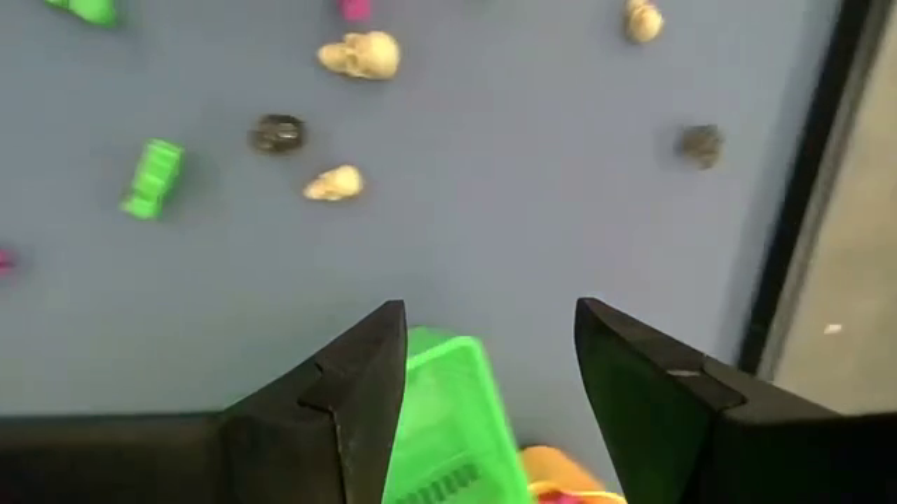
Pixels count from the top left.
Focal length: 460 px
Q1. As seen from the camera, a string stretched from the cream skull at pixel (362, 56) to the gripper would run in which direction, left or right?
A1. Right.

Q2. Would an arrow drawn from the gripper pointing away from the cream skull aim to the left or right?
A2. Right.

